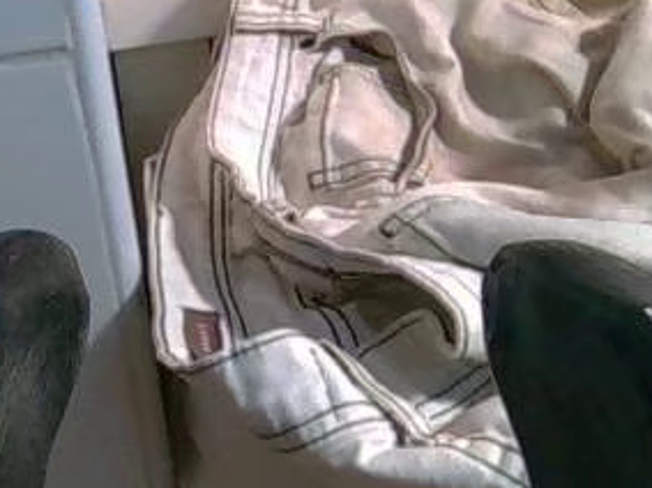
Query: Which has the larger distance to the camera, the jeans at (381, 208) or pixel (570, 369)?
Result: the jeans at (381, 208)
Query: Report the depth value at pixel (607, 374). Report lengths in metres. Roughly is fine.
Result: ~0.08 m
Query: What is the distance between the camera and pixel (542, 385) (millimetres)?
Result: ~93 mm
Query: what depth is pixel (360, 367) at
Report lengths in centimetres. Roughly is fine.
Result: ~29 cm
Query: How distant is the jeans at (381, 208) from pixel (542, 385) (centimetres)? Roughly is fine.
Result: ~24 cm
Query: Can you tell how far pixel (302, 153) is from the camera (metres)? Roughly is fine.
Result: ~0.39 m
